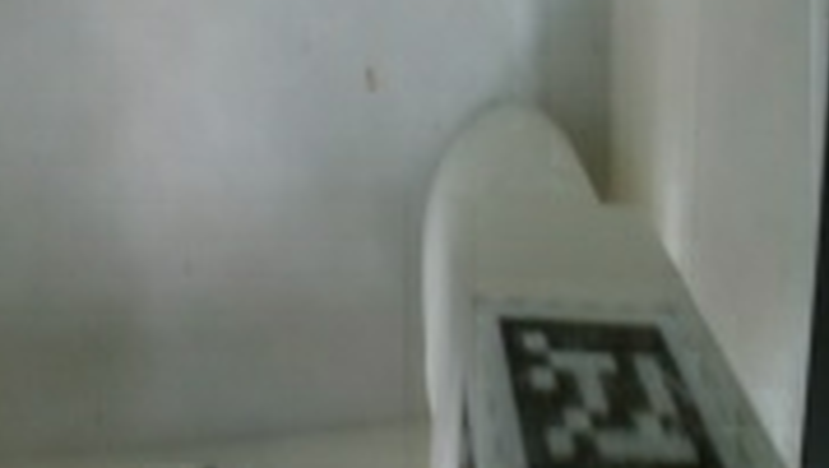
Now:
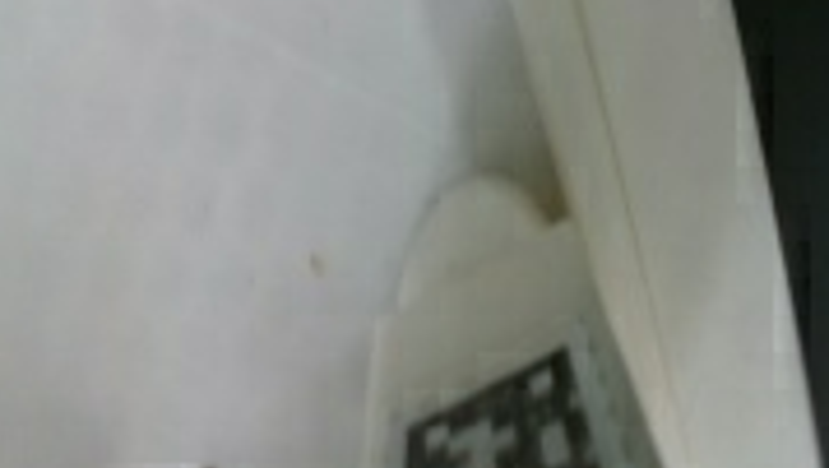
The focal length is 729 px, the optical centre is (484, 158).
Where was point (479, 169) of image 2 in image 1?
[541, 104]
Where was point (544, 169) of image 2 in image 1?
[598, 147]
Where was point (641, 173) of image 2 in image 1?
[709, 215]
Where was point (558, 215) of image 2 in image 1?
[600, 198]
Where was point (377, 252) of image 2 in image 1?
[430, 109]
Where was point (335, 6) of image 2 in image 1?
out of view
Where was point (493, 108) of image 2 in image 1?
[568, 57]
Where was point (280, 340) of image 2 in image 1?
[319, 123]
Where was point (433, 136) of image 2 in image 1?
[508, 41]
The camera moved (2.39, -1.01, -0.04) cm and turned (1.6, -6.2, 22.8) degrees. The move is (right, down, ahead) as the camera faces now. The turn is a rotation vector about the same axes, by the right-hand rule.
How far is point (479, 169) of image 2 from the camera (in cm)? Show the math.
In image 1: (541, 104)
Lens distortion: small, but non-square pixels can throw off triangulation
Estimated depth ≈ 13.7 cm
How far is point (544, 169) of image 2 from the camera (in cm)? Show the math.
In image 1: (598, 147)
Lens distortion: small
Without the rotation = (598, 147) rotated by (-1.6, 6.2, -22.8) degrees = (669, 107)
Shift in x = 669 − 544 = 125 px
Pixels from centre = 669 − 484 = 185 px
Depth = (focal length × move right − pixels from centre × move ahead) ÷ shift = (729 × 2.39 − 185 × (-0.04)) ÷ 125 = (1742.31 − (-7.4)) ÷ 125 = 1749.71 ÷ 125 = 14.0 cm
